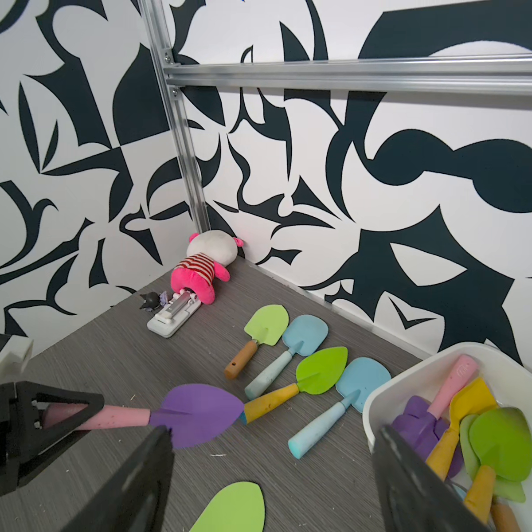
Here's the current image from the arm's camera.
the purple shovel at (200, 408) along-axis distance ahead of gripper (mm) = 188
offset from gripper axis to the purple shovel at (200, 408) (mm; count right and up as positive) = [-96, -215]
